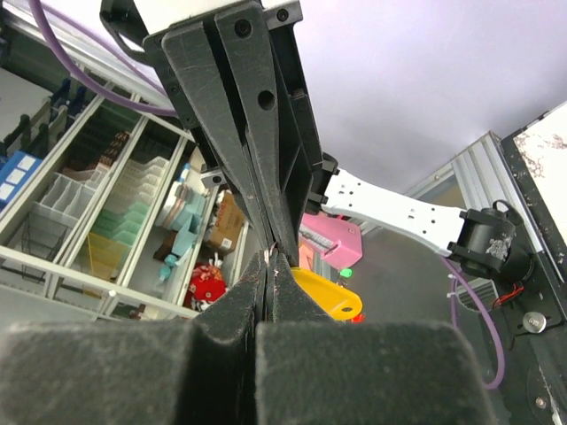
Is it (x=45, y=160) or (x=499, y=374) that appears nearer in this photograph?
(x=499, y=374)

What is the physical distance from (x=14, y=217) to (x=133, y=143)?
2.832 ft

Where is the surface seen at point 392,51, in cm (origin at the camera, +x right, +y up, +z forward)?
(18.1, 27.7, 58.7)

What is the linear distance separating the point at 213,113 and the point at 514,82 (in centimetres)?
64.5

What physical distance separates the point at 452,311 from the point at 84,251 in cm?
186.0

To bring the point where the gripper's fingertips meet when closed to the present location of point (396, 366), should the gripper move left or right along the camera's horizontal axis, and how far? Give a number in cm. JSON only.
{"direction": "right", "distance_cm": 1.6}

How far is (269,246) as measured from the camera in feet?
0.516

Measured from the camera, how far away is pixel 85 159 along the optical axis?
2.231 metres

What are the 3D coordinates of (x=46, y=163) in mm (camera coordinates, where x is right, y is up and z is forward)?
(-1350, 288, 1938)

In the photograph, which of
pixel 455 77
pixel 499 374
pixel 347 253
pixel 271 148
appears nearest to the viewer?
pixel 271 148

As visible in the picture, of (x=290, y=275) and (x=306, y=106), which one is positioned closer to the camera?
(x=290, y=275)

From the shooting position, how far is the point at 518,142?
628mm

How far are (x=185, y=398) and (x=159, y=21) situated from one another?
0.610 ft

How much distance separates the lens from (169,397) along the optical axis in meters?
0.031

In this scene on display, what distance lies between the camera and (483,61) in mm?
583

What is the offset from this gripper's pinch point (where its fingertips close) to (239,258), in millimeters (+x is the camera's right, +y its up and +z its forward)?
(-306, -275, 2201)

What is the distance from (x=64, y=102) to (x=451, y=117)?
259.0 cm

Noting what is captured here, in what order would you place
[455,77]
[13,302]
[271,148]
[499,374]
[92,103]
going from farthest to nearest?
1. [92,103]
2. [13,302]
3. [455,77]
4. [499,374]
5. [271,148]

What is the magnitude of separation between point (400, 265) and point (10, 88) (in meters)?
2.894

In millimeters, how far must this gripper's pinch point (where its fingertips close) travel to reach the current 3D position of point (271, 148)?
53

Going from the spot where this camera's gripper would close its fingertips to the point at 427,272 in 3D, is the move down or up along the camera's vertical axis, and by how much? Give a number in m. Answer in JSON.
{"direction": "down", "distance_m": 0.095}

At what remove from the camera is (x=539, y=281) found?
0.495 meters

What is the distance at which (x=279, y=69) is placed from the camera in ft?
0.584

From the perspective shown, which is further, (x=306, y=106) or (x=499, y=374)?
(x=499, y=374)

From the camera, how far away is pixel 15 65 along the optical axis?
2521 millimetres

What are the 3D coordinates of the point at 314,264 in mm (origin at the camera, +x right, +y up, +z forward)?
(85, -151, 1056)

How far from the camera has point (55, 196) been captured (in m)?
1.962
